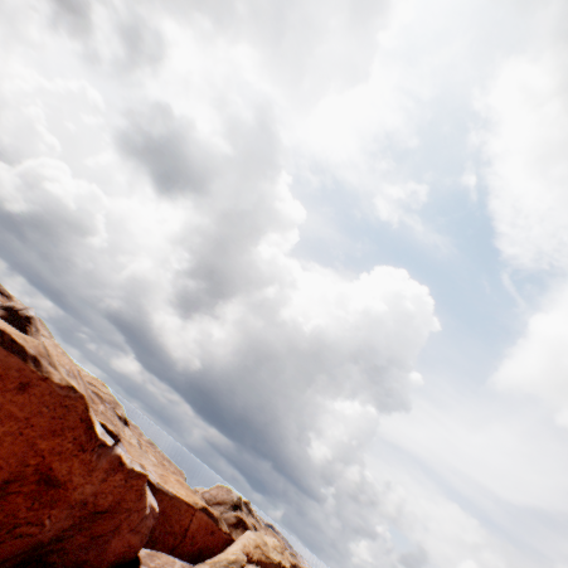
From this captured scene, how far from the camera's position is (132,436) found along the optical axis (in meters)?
48.6

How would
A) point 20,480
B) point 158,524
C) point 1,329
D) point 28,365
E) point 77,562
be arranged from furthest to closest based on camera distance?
point 158,524 → point 77,562 → point 20,480 → point 28,365 → point 1,329

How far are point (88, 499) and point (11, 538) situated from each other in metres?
2.81

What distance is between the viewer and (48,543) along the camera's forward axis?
1910 centimetres

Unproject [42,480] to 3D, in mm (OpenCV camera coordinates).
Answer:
(-8686, 7211, 15673)

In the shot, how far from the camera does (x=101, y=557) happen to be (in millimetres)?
22490

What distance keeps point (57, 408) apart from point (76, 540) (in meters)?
10.9

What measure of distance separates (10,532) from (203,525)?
24.4 meters

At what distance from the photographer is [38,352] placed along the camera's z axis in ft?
46.8

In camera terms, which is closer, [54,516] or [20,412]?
[20,412]

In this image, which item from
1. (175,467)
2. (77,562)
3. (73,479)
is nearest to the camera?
(73,479)

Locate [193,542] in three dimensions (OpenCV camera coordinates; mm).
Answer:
(-7847, 23069, 36437)

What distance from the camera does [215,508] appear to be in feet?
178

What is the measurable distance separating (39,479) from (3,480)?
1317mm

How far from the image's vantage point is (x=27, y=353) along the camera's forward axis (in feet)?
44.2

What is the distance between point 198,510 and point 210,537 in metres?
3.16

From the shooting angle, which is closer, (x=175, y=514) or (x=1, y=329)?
(x=1, y=329)

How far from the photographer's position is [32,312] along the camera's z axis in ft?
99.2

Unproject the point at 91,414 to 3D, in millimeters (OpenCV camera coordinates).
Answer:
(-7188, 5017, 16172)

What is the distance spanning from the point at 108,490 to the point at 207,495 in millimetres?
41875

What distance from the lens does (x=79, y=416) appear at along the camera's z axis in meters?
15.5

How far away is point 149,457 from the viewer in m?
45.1

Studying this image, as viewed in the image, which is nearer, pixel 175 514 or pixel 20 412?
pixel 20 412
